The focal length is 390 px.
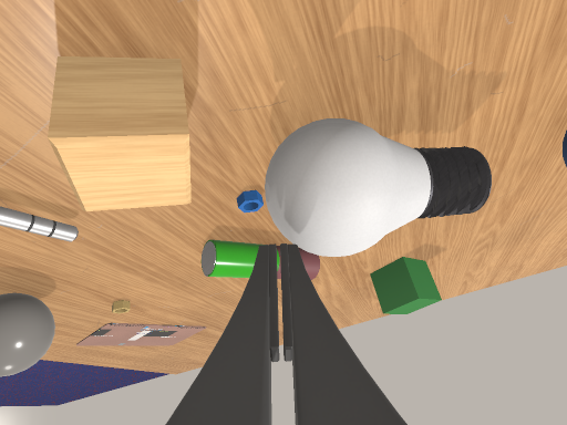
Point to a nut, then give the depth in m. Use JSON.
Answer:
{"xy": [249, 197], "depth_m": 0.162}

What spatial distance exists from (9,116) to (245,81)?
6.6 cm

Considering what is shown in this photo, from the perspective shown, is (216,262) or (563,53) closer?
(563,53)

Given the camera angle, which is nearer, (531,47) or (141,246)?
(531,47)

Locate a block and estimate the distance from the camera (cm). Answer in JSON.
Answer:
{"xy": [122, 131], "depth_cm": 8.5}

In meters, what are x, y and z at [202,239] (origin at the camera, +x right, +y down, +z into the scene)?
(-0.041, 0.014, 0.193)

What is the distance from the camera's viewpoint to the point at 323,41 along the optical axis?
0.107 m

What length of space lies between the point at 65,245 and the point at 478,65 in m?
0.178

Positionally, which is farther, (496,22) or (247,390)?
(496,22)

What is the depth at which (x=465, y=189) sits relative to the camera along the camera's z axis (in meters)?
0.133

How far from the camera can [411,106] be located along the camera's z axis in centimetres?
13.9

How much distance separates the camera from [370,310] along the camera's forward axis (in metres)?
0.405

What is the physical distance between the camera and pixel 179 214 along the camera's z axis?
6.63 inches

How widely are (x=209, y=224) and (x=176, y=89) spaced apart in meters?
0.094

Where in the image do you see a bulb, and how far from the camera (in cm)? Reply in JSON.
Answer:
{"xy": [364, 186], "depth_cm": 10.9}

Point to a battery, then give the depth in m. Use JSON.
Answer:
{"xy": [244, 258], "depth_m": 0.192}

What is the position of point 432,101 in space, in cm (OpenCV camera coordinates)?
(5.3, -4.0, 13.8)

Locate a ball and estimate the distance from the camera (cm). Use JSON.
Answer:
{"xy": [23, 332], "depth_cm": 18.2}

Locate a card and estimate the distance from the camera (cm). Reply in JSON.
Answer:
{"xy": [138, 334], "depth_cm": 30.7}

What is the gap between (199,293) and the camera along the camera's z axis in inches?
10.17

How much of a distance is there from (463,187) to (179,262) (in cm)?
14.6

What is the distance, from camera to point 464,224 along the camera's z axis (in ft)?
0.813

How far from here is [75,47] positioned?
9.4 centimetres
